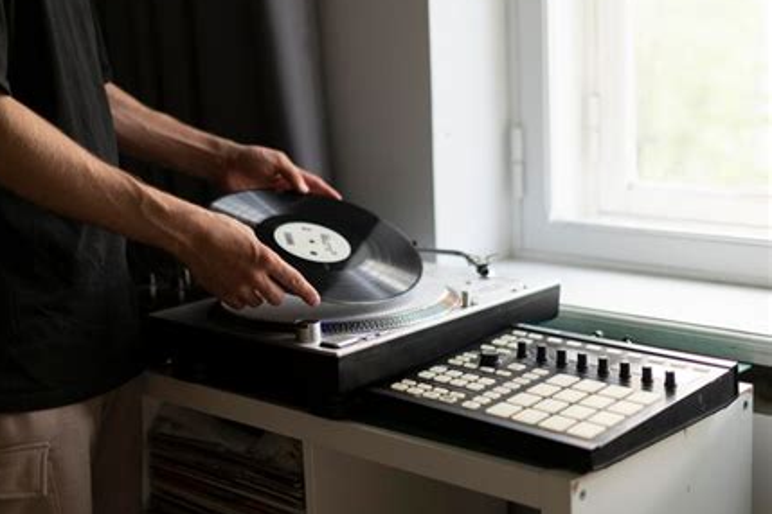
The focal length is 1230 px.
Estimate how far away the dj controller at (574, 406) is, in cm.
131.5
